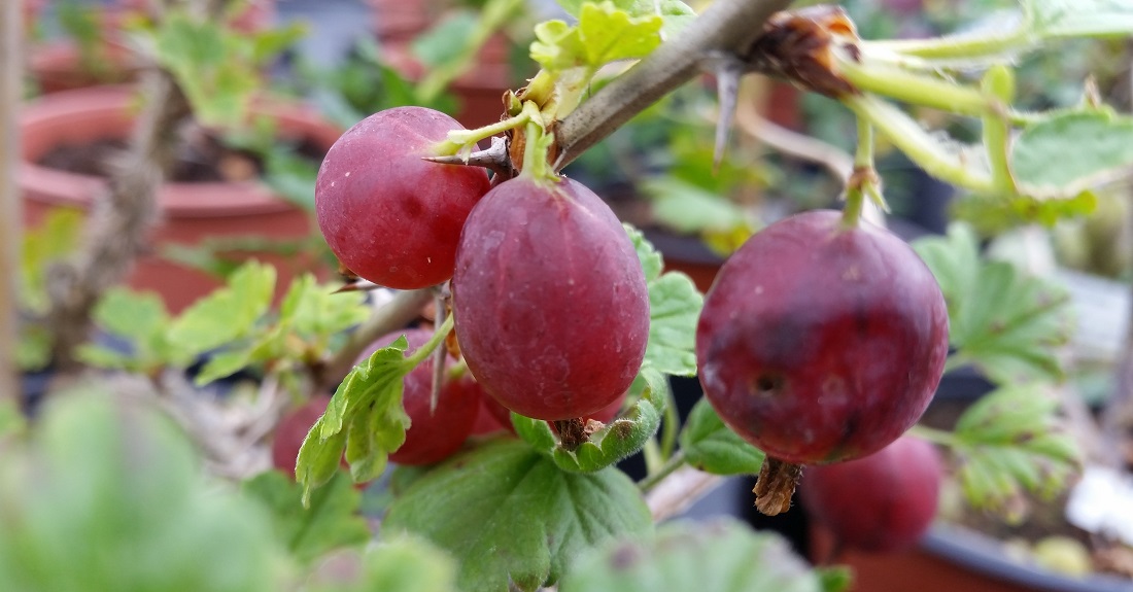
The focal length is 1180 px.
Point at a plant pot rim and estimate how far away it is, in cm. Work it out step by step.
Pixel: (170, 194)
Opposite edges: (23, 144), (329, 146)
Size in pixels = √((329 − 23)² + (146 − 144)²) = 306 px
Physical size ≈ 18.2 cm
Distance from the camera = focal length × physical size / size in pixels = 1180 × 18.2 / 306 = 70.2 cm
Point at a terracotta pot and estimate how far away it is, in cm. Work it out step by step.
Pixel: (174, 200)
Opposite edges: (21, 140), (308, 234)
Size in pixels = √((308 − 21)² + (234 − 140)²) = 302 px
Physical size ≈ 17.3 cm
Distance from the camera = focal length × physical size / size in pixels = 1180 × 17.3 / 302 = 67.6 cm
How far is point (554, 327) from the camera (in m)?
0.207
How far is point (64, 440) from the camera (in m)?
0.169
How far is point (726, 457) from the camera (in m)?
0.272
